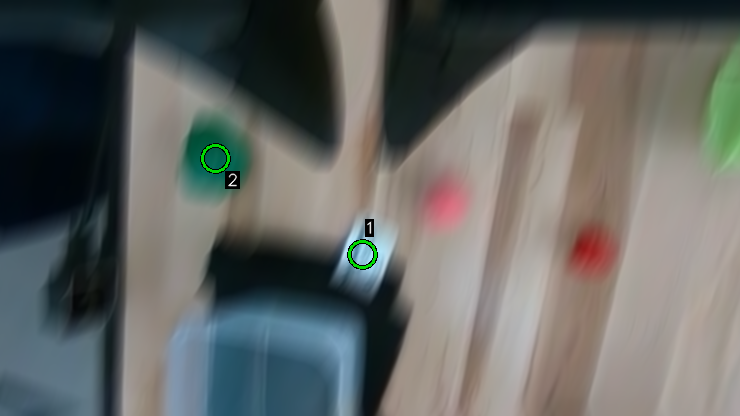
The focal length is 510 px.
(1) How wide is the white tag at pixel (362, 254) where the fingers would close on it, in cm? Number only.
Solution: 3.4
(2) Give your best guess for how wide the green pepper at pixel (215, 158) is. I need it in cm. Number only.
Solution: 4.7
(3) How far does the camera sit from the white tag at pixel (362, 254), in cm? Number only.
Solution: 38.1
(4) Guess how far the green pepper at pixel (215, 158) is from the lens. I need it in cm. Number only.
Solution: 36.6
